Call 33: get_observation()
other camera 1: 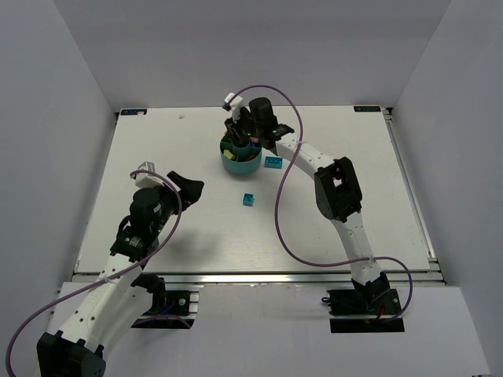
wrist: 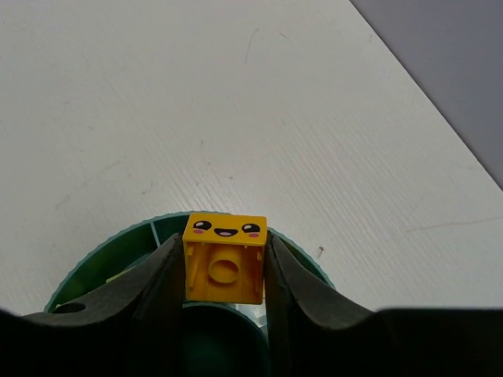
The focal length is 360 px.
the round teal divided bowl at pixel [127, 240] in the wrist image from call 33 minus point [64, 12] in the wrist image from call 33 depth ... -139 mm.
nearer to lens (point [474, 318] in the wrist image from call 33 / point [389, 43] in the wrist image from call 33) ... Point [474, 318] in the wrist image from call 33.
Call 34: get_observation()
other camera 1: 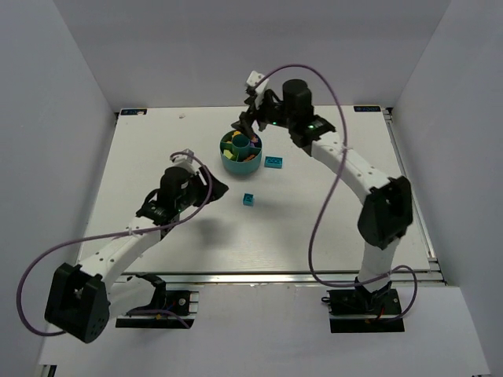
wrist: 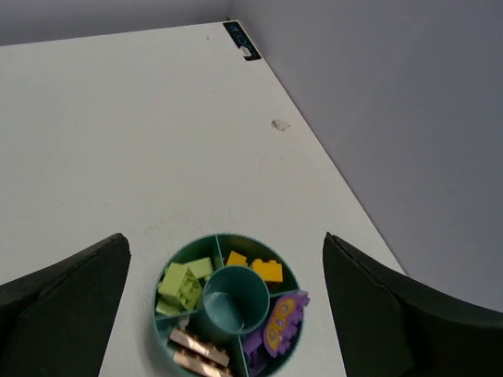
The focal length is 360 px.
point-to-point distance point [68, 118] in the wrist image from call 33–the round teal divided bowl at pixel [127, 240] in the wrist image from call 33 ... 160 mm.
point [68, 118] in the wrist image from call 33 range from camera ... 282 mm.
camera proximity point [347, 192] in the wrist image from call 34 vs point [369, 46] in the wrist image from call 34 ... Point [369, 46] in the wrist image from call 34.
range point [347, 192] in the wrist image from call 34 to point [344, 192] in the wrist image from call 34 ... 6 mm.
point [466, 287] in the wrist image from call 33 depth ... 285 mm.
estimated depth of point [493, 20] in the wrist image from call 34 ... 355 mm.
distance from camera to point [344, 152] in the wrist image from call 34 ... 576 mm.
